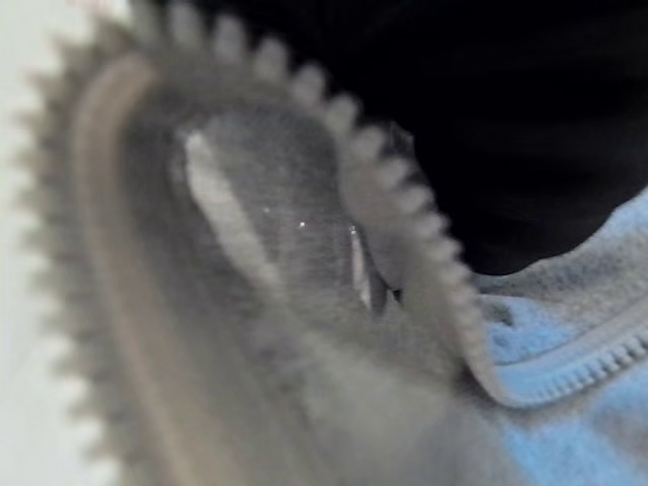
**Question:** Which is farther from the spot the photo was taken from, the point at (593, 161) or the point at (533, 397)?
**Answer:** the point at (533, 397)

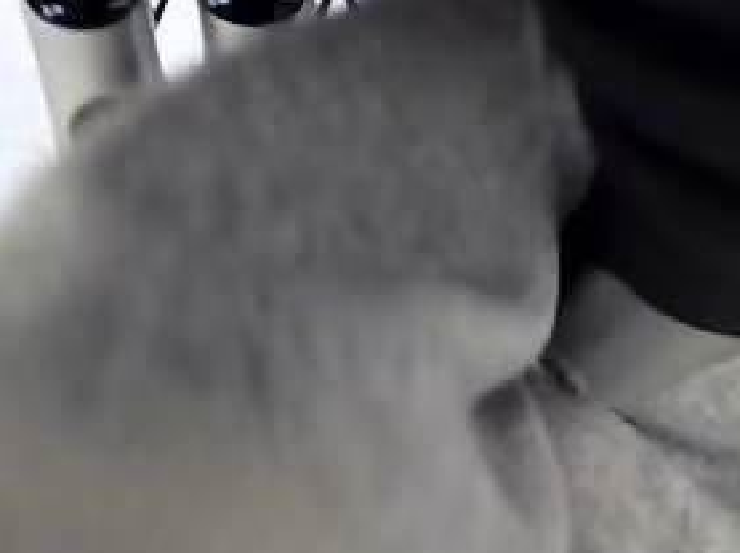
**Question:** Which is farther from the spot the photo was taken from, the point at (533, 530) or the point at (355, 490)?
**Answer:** the point at (533, 530)

